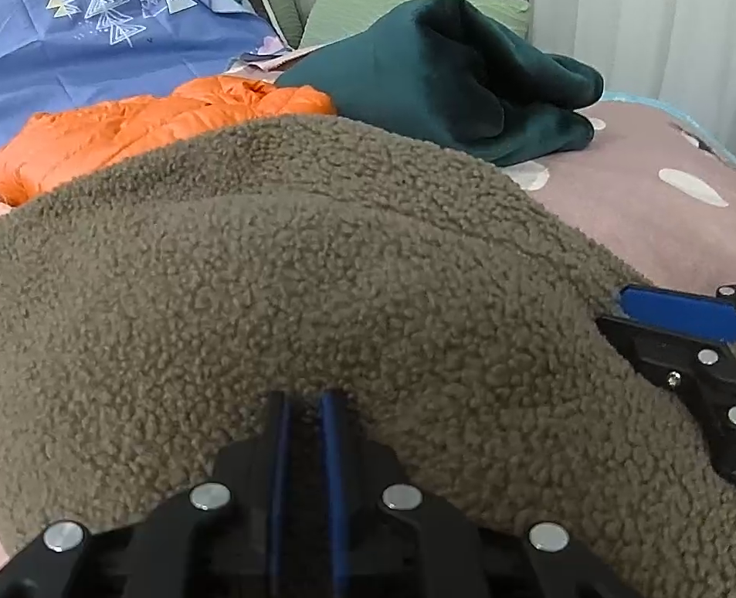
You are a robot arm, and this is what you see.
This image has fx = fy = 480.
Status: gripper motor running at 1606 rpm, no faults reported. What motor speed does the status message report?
1606 rpm
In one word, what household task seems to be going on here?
Tidying
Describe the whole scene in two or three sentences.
A robot gripper with black and blue fingers is held over a brown fleece item that fills most of the view. Behind it are a bright orange quilted item and a dark teal piece of fabric. They lie on bedding that includes a pink cover with white spots and a blue patterned cloth.
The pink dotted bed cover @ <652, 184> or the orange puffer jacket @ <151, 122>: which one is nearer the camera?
The orange puffer jacket
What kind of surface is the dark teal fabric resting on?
A pink cover with white spots
